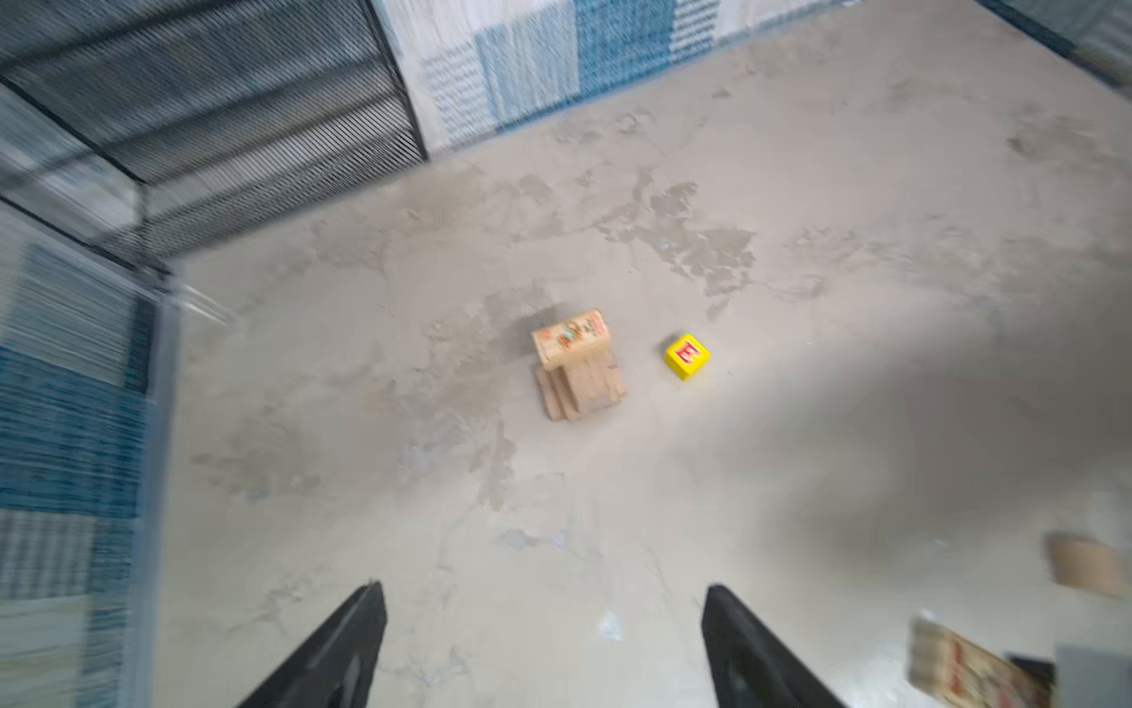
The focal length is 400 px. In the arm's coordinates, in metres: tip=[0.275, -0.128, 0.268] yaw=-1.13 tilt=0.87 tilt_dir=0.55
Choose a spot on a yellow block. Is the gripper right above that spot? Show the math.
Yellow block: pixel (685, 355)
Where the gripper would land: (579, 532)
Offset right in the image ≈ 0.103 m
Offset up in the image ≈ 0.138 m
Image right, in the arm's axes = (cos(yaw), sin(yaw)) = (cos(-1.13), sin(-1.13)) = (0.427, -0.904)
Image up, in the arm's axes = (-sin(yaw), cos(yaw)) = (0.904, 0.427)
Move = offset right × image right + offset up × image up = 0.103 × (0.427, -0.904) + 0.138 × (0.904, 0.427) = (0.169, -0.034) m
Goal = tip + move = (0.275, -0.128) + (0.169, -0.034) = (0.444, -0.162) m
Distance to move = √(0.169² + (-0.034)²) = 0.172 m
Lined up (within 0.02 m)? 0.172 ≥ 0.02, so no
